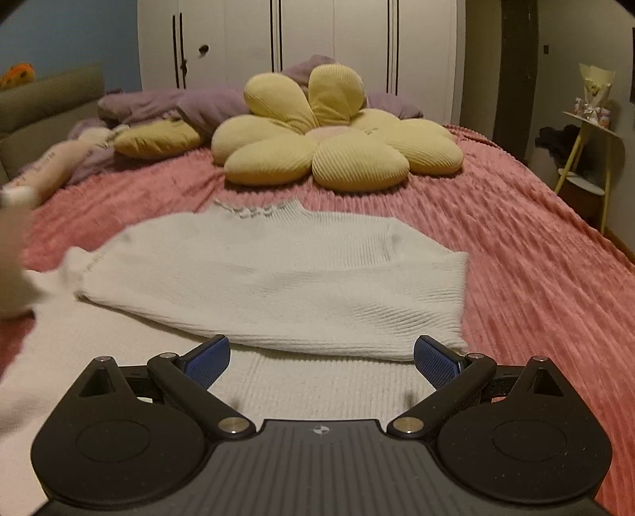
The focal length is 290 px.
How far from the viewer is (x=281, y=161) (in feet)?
1.528

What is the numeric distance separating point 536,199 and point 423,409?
529 mm

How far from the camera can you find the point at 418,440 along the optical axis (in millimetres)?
53

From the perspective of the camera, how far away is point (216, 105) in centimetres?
69.0

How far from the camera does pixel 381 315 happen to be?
0.738 feet

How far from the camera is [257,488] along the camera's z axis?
3.9 centimetres

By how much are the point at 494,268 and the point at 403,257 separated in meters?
0.103

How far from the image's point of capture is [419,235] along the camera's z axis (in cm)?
32.3

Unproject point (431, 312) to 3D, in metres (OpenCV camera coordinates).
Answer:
(0.085, 0.033, 0.215)

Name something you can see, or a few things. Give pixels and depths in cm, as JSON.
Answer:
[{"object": "white sweater", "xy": [278, 278], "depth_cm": 27.6}, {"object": "bed", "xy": [536, 254], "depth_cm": 29.4}]

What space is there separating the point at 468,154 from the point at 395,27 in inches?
67.03

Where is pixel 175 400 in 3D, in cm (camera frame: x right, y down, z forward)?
(-3.9, 3.5, 6.7)

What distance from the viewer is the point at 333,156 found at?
453 mm

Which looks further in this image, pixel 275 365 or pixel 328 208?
pixel 328 208

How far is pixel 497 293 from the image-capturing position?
0.812 feet

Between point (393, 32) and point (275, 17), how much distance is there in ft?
2.865

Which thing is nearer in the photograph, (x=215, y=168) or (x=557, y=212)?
(x=557, y=212)

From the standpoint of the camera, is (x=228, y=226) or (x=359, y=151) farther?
(x=359, y=151)
